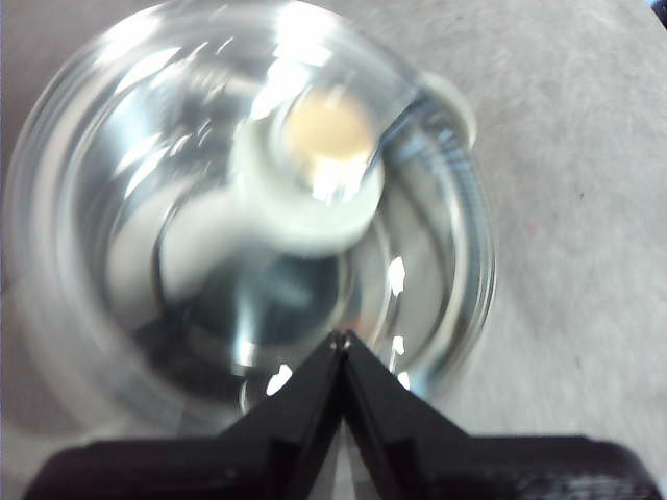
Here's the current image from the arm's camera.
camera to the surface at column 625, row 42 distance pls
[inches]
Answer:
25.7 in
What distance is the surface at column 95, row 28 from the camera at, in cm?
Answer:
38.9 cm
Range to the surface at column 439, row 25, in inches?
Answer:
21.1 in
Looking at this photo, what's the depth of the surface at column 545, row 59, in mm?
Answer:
580 mm
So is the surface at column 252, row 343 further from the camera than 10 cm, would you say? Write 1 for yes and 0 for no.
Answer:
1
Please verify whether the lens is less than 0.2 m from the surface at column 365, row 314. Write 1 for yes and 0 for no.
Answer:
0
